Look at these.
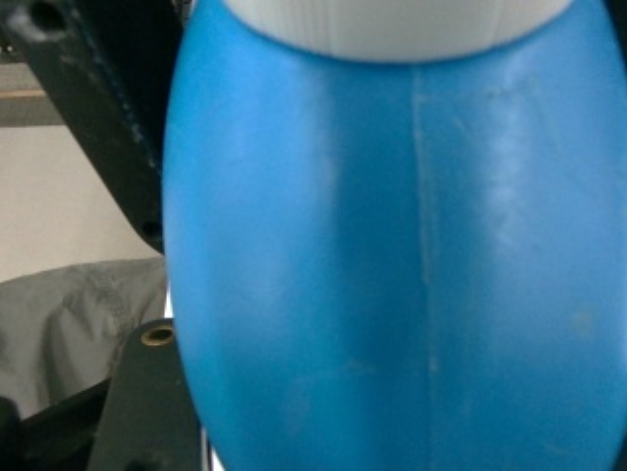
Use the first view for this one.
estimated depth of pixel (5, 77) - 1.355 metres
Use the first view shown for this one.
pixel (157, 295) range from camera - 0.463 metres
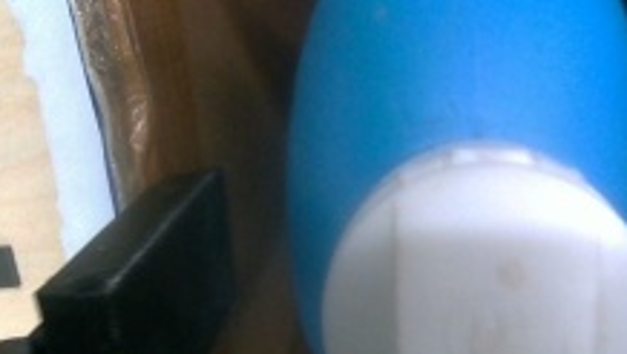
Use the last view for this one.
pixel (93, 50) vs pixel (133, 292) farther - Pixel (93, 50)
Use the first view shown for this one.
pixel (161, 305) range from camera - 0.460 metres
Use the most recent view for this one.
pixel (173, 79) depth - 0.102 metres
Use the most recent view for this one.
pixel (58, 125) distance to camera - 0.282 metres
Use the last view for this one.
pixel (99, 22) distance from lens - 0.090 metres
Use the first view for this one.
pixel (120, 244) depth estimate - 1.071 metres
